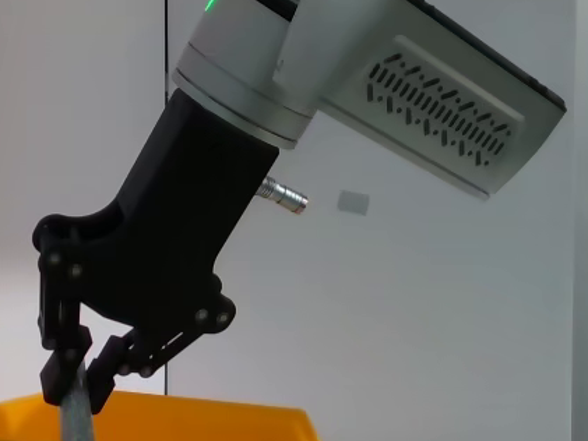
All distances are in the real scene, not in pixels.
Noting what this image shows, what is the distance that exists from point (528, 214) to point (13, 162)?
1.473 ft

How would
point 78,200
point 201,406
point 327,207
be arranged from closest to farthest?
point 201,406
point 78,200
point 327,207

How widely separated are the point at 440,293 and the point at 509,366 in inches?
3.56

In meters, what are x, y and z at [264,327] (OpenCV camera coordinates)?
(-0.029, 0.107, 0.846)

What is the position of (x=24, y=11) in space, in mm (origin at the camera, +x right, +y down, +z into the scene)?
(-208, -161, 669)

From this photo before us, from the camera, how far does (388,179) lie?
819 mm

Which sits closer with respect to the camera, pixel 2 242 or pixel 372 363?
pixel 2 242

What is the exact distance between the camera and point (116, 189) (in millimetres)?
790

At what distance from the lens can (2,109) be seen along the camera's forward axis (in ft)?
2.10

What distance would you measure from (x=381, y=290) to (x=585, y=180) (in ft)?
5.54

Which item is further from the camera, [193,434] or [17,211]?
[17,211]

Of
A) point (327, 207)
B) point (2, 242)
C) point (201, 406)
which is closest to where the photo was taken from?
point (201, 406)

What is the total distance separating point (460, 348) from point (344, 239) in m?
0.15

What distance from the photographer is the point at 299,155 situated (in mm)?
844

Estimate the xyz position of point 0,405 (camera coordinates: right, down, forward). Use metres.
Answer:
(-0.181, 0.115, 0.522)

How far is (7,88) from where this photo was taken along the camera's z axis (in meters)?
0.65

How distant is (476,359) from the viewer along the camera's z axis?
2.589 feet

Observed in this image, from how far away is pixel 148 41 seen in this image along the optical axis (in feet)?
2.80

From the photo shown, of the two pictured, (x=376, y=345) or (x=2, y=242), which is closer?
(x=2, y=242)

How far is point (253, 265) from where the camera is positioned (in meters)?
0.85

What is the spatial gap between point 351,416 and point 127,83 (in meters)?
0.38

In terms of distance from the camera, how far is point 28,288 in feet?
2.18

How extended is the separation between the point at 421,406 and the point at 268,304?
178mm
